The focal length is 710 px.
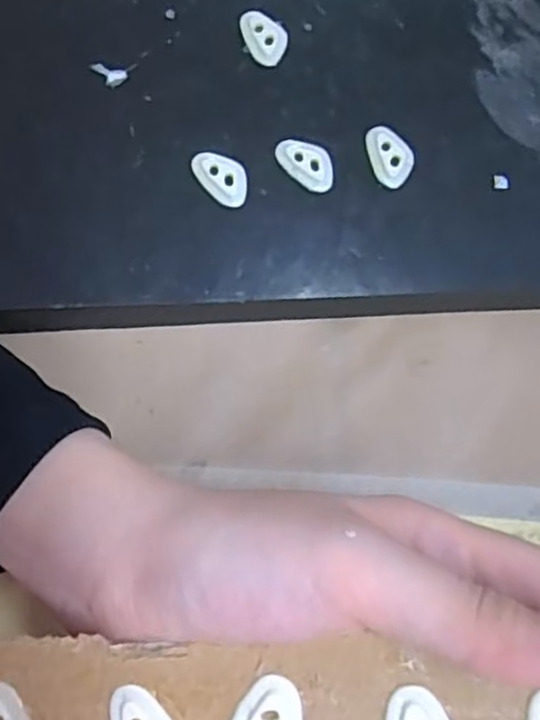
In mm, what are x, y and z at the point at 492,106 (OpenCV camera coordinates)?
(89, -104, 291)

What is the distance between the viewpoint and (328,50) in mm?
291

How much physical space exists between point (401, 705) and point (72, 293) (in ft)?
0.548

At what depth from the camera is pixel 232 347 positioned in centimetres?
28.6

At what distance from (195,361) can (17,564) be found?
0.361 feet

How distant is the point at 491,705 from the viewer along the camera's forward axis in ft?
0.592

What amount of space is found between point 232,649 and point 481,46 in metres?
0.254

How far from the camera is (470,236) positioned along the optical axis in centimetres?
28.5

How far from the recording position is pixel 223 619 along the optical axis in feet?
0.562

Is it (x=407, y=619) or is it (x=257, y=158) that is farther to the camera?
(x=257, y=158)

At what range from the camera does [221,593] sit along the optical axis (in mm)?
170

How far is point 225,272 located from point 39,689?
0.150 m

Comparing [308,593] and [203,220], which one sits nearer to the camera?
[308,593]

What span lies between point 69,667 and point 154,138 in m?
0.190

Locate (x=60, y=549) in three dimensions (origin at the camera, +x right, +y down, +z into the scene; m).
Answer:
(-0.056, 0.049, 0.187)

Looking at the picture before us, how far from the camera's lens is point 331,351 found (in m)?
0.290

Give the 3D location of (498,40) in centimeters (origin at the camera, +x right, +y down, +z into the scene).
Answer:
(9.5, -13.6, 29.9)

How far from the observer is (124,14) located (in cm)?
27.9

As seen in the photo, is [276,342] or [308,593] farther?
[276,342]

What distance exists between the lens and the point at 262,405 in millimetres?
285

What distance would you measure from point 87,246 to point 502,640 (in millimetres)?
188
